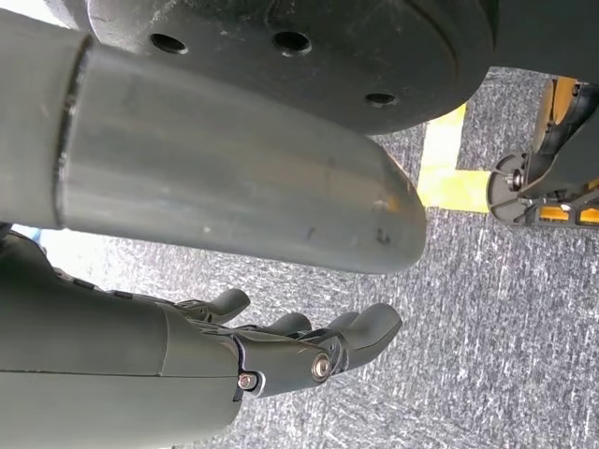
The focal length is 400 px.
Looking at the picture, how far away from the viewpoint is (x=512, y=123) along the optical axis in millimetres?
733

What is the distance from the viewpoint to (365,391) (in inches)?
35.31

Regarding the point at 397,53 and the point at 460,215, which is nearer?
the point at 397,53

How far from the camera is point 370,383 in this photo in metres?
0.89

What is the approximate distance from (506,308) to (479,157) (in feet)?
0.92

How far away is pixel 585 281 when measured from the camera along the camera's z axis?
2.028 feet

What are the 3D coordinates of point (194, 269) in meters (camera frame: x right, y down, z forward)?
(-0.368, 0.158, 1.392)

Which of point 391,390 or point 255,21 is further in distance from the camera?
point 391,390

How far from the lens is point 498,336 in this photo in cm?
70.7

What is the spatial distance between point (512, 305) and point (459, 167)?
275 mm

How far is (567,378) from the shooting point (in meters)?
0.62

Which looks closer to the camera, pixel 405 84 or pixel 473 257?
pixel 405 84

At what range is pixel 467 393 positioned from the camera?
0.74 metres

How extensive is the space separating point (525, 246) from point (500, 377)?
230 mm

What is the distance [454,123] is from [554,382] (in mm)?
492

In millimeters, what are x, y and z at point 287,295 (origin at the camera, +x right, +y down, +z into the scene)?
(-32, 185, 1055)

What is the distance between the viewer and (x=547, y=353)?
2.122 feet

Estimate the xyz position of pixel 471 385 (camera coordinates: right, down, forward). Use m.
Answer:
(0.312, 0.295, 0.735)

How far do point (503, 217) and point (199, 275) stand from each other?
978 millimetres

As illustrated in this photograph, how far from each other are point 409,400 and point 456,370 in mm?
128

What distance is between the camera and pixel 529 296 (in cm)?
67.5
